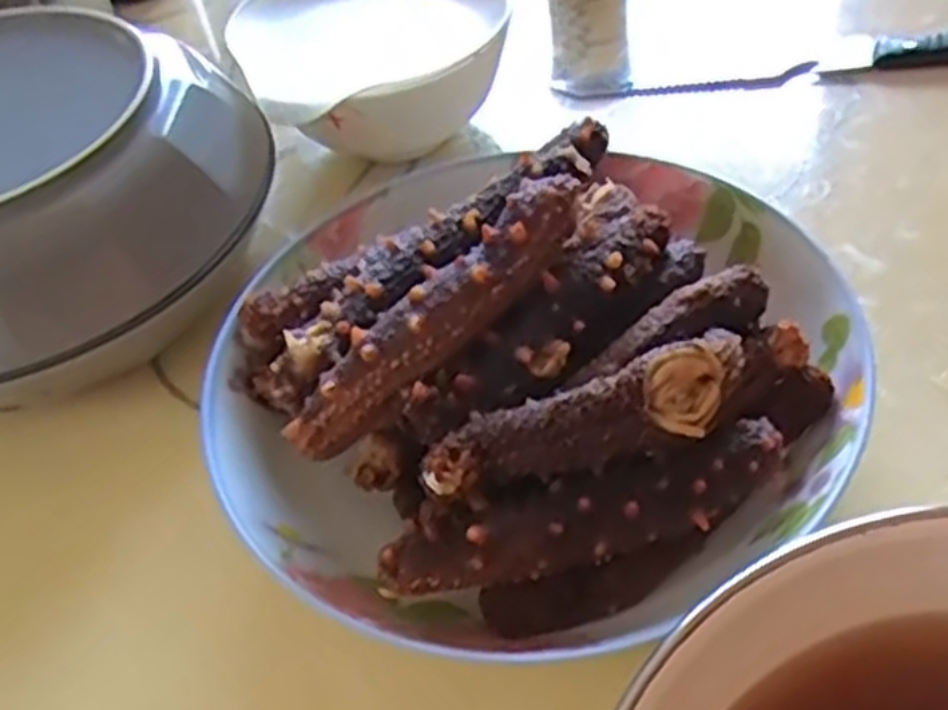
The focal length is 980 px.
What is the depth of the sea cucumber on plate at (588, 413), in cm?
25.1
